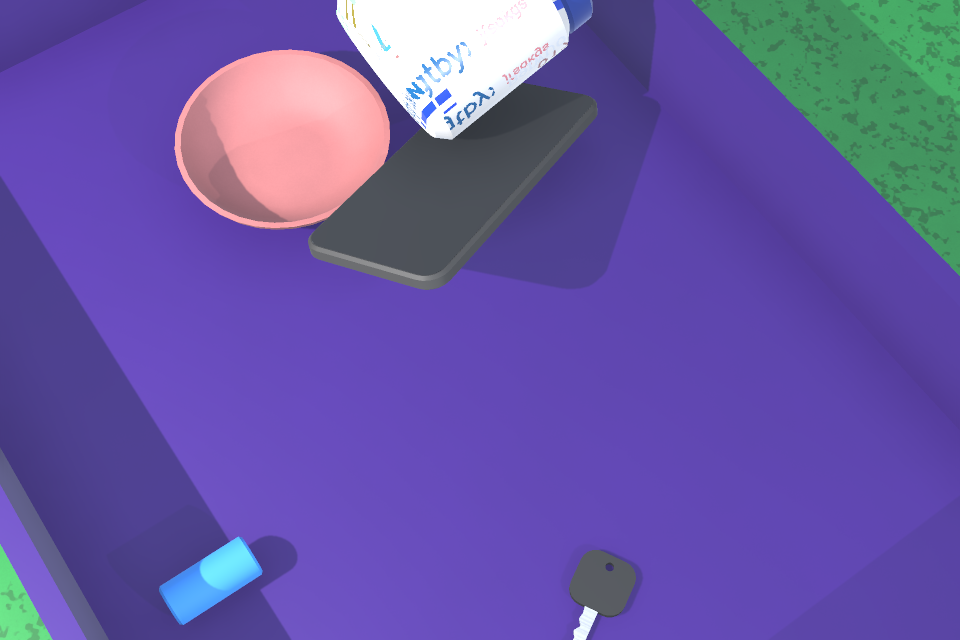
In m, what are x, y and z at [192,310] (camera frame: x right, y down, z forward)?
(-0.142, -0.005, 0.632)

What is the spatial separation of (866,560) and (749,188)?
7.75 inches

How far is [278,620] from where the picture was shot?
22.21 inches

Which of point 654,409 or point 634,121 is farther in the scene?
point 634,121

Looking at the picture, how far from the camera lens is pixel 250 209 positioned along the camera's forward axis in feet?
2.131

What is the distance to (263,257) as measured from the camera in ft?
2.119

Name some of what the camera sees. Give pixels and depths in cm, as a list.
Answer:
- cylinder [210, 580]: 55.2 cm
- key [600, 588]: 57.0 cm

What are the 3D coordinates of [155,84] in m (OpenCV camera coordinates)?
(-0.176, -0.128, 0.692)

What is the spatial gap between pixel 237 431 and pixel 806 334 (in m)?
0.281

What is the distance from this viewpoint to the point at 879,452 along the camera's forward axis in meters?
0.604

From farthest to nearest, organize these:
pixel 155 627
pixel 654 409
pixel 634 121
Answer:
pixel 634 121, pixel 654 409, pixel 155 627

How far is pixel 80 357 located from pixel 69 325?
0.019 meters

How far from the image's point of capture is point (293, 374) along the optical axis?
0.617 m

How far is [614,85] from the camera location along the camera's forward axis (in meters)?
0.697

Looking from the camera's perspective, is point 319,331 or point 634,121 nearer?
point 319,331

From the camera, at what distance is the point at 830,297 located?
641 millimetres

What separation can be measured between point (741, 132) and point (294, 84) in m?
0.235

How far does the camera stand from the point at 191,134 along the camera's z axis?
25.78 inches
